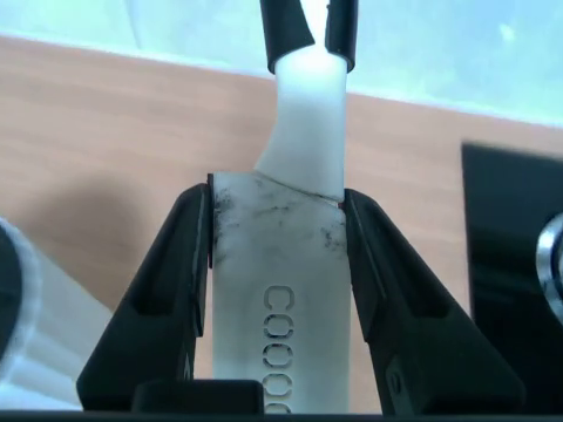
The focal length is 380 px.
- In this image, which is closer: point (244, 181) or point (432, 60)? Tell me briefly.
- point (244, 181)
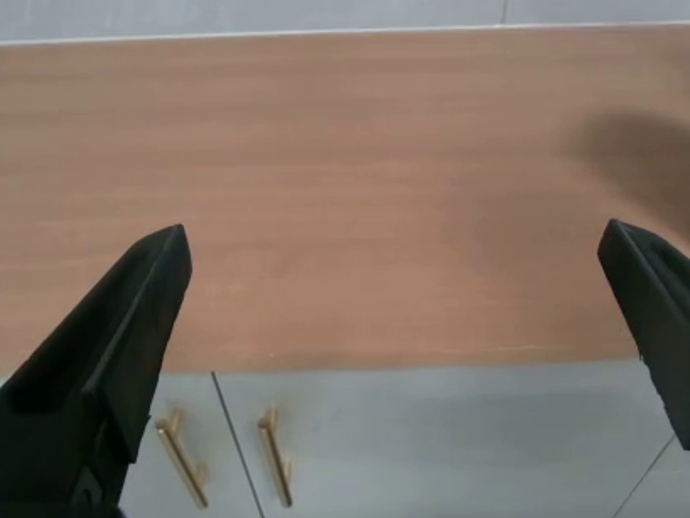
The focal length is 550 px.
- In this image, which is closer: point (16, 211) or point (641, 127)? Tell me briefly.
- point (16, 211)
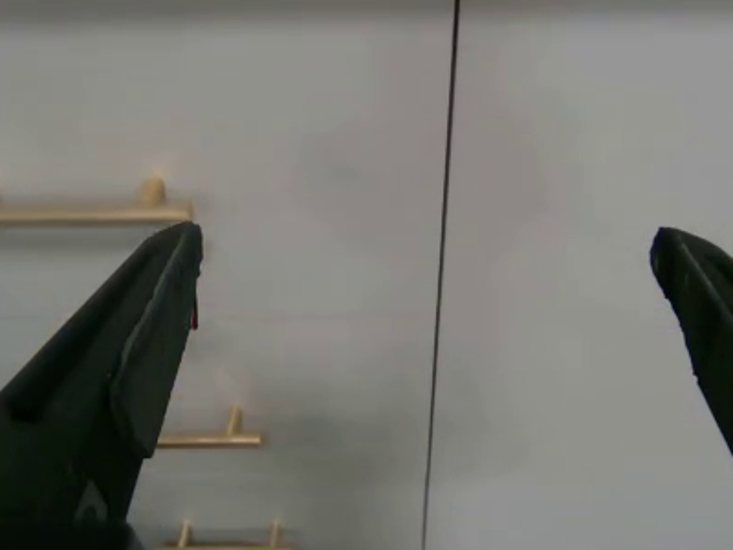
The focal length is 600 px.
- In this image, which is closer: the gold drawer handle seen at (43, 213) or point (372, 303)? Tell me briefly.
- the gold drawer handle seen at (43, 213)
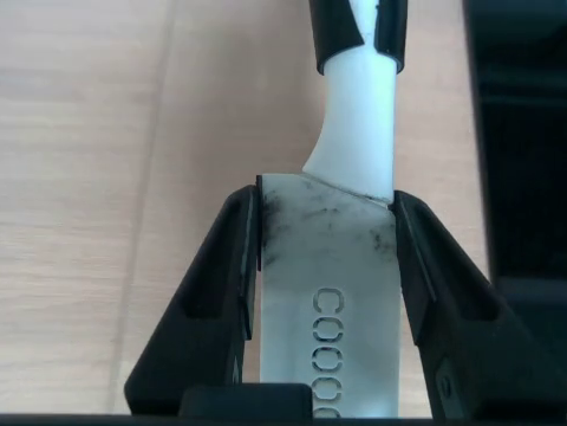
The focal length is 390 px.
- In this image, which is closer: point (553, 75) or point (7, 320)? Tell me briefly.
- point (7, 320)
